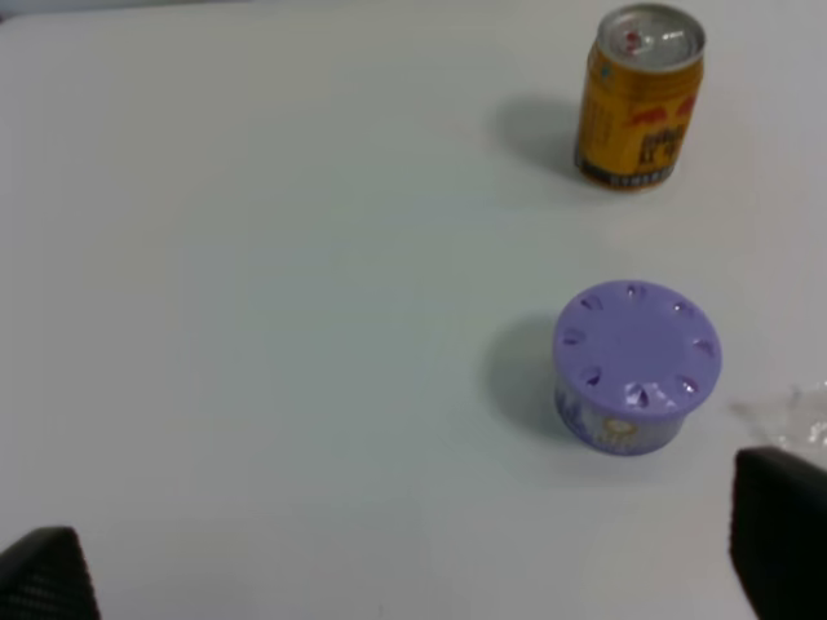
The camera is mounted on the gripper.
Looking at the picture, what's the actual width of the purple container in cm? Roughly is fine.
8 centimeters
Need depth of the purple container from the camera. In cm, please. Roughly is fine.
37 centimeters
